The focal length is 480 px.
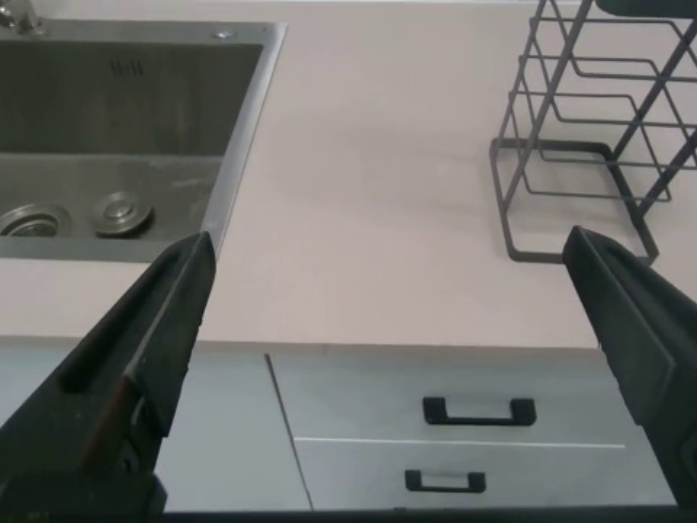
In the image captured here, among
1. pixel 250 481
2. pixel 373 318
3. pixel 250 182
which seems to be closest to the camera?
pixel 373 318

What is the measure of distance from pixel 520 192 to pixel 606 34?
17.92 inches

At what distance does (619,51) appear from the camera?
2.246 ft

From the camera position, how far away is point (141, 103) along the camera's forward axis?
0.726m

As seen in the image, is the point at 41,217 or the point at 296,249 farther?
the point at 41,217

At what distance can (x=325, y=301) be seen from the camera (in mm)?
372

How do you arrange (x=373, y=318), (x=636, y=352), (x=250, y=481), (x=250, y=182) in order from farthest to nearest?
(x=250, y=481) > (x=250, y=182) > (x=373, y=318) > (x=636, y=352)

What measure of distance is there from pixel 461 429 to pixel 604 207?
0.265 meters

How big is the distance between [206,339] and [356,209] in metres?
0.179

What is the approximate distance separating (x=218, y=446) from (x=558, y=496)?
20.28 inches

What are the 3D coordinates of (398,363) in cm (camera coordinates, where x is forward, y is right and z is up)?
(37.1, 4.1, -8.1)

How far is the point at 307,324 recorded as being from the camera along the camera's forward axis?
359mm

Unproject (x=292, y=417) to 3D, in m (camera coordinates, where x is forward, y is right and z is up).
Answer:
(0.474, -0.055, -0.157)

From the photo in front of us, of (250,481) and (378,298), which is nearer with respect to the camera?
(378,298)

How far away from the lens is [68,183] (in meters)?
0.749

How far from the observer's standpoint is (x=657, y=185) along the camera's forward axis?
389mm

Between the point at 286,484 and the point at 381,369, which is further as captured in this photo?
the point at 286,484

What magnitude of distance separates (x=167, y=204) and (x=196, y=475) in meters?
0.397

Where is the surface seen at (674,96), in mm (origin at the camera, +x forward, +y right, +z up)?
(597, 422, 213)

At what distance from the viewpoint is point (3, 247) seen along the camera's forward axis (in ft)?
1.354

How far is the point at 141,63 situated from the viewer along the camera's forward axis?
68.5 centimetres

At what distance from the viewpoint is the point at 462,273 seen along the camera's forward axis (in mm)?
392

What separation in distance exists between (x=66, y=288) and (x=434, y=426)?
1.198 feet
